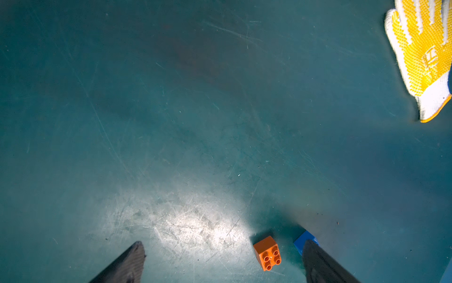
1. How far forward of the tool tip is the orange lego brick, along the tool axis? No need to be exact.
About 8 centimetres along the axis.
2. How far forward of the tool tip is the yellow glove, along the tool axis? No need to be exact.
About 23 centimetres along the axis.
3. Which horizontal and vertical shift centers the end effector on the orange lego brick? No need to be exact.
Correction is 6 centimetres right and 13 centimetres down.
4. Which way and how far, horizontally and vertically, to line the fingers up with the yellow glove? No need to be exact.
28 centimetres right and 12 centimetres up.
